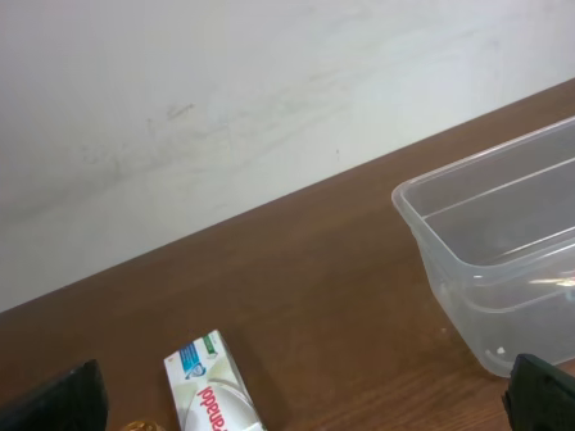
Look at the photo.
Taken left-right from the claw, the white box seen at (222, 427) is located 5.7 centimetres to the left.
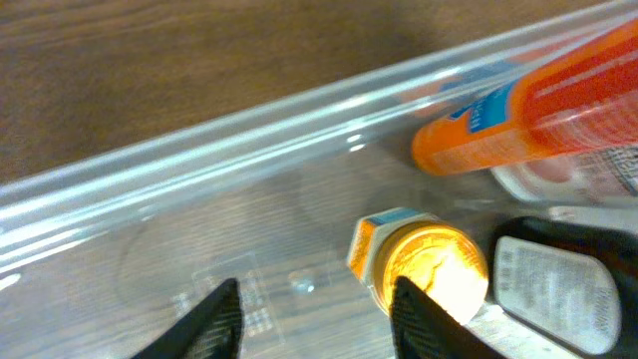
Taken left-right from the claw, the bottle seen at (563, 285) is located 9.9 centimetres to the right.
